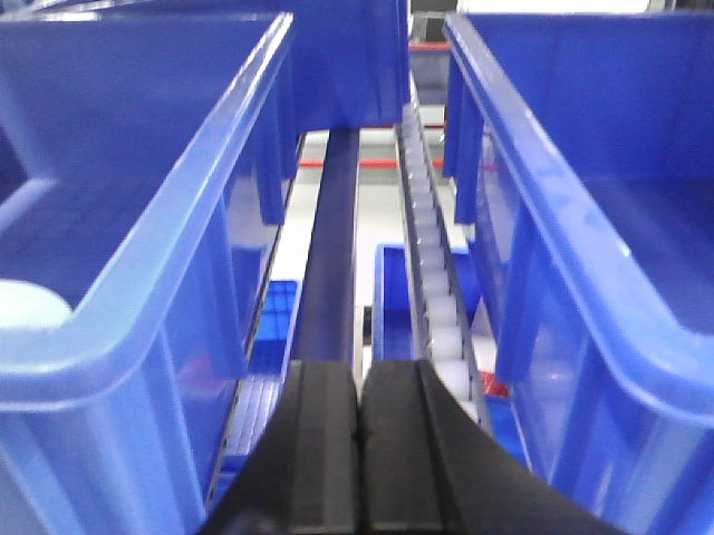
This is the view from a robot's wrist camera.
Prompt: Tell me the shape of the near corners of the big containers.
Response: Smoothly rounded

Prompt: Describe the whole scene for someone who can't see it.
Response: Two large blue plastic bins stand on the left and right, with a gap between them where dark rails and a track of pale rollers run away from the camera. More blue containers are visible further back and below. A dark gripper pokes in from the bottom of the view.

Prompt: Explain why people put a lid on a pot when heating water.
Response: A lid traps heat and steam, so the water boils sooner and uses less energy.

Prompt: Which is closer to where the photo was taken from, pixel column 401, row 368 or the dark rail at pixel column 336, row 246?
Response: pixel column 401, row 368

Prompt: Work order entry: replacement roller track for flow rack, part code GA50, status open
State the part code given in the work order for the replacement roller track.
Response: The part code for the replacement roller track is GA50.

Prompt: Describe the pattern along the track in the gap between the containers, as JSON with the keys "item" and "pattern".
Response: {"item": "track", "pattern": "a row of repeated pale rollers"}

